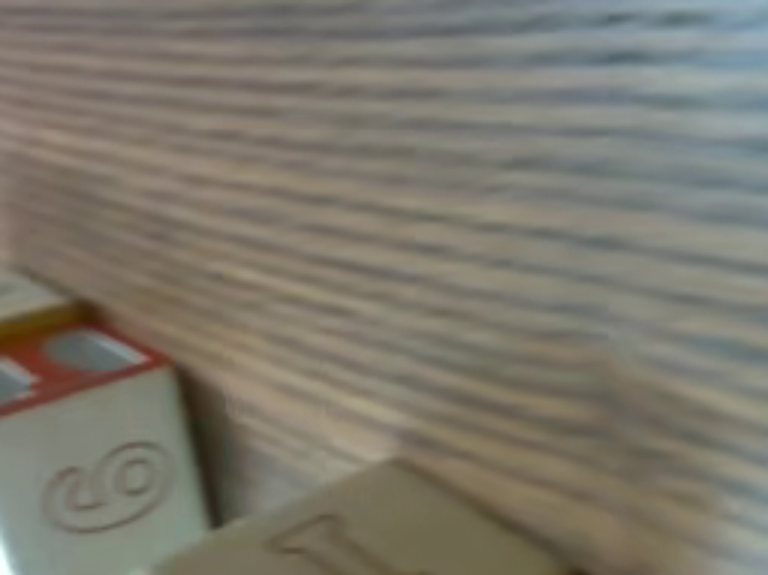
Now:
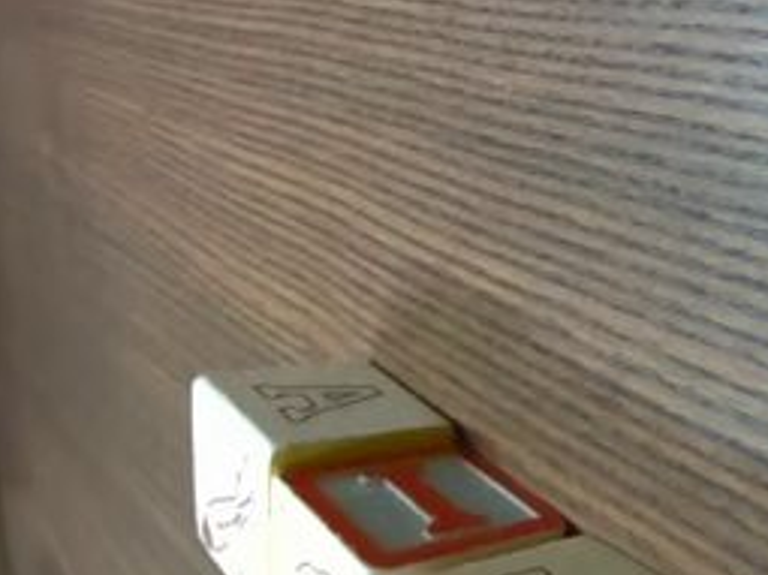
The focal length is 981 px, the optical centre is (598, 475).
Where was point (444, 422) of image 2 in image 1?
[66, 301]
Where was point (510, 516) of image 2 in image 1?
[115, 365]
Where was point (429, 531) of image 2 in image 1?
[27, 389]
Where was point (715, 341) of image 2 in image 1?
[200, 148]
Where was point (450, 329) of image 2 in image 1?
[49, 211]
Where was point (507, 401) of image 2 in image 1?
[105, 265]
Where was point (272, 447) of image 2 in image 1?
out of view
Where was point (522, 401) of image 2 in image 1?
[113, 261]
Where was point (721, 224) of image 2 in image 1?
[170, 33]
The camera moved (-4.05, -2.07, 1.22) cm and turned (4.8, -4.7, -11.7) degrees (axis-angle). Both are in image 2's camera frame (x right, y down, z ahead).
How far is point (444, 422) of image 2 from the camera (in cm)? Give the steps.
Same point in image 1: (66, 301)
Lens distortion: small
With the camera's turn undone = (66, 301) rotated by (-4.8, 4.7, 11.7) degrees = (208, 299)
Parallax in x = 208 - 444 = -236 px
Pixels from centre = 208 - 598 = -390 px
Depth = (focal length * move right - pixels from centre * move ahead) / parallax = (981 * (-4.05) - (-390) * 1.22) / (-236) = (-3973.05 - (-475.8)) / (-236) = -3497.25 / (-236) = 14.8 cm
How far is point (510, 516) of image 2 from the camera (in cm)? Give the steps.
Same point in image 1: (115, 365)
Lens distortion: small
With the camera's turn undone = (115, 365) rotated by (-4.8, 4.7, 11.7) degrees = (237, 366)
Parallax in x = 237 - 510 = -273 px
Pixels from centre = 237 - 598 = -361 px
Depth = (focal length * move right - pixels from centre * move ahead) / parallax = (981 * (-4.05) - (-361) * 1.22) / (-273) = (-3973.05 - (-440.42)) / (-273) = -3532.63 / (-273) = 12.9 cm
